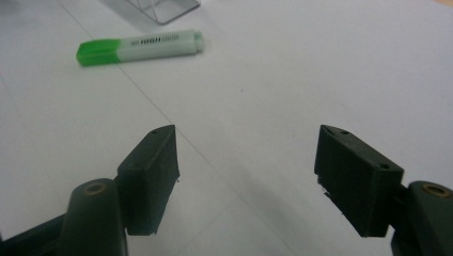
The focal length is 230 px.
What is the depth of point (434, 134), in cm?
16.7
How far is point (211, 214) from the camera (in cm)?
14.6
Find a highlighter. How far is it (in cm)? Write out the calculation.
Position in the image: (99, 51)
Edges: (77, 54), (203, 41)
Apparent size = √((203 − 77)² + (54 − 41)²) = 127 px
Actual size ≈ 12.1 cm
Depth = focal length × actual size ÷ apparent size = 230 × 12.1 ÷ 127 = 21.9 cm
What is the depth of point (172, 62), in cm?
22.2
